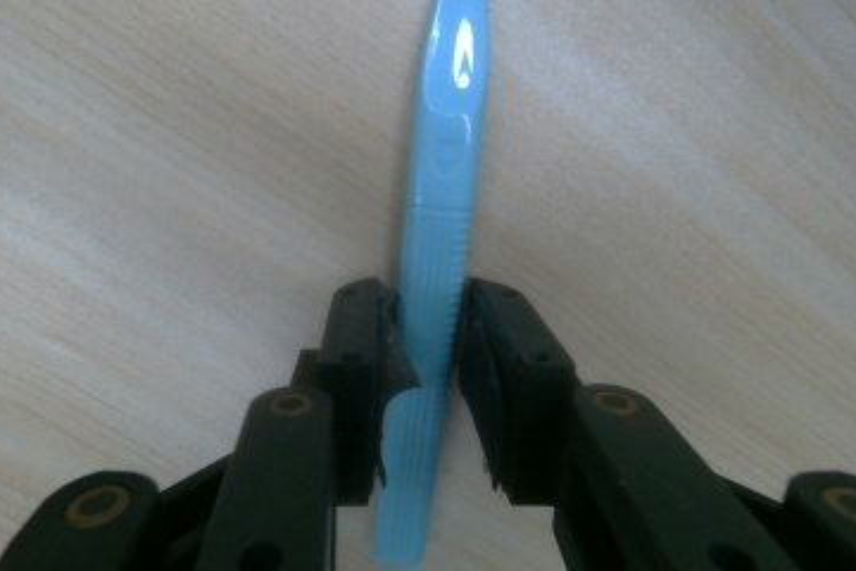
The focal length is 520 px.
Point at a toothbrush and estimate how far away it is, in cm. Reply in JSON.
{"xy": [450, 155], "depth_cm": 10.4}
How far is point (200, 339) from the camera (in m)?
0.12
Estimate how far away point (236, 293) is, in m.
0.12
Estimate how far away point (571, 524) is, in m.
0.07
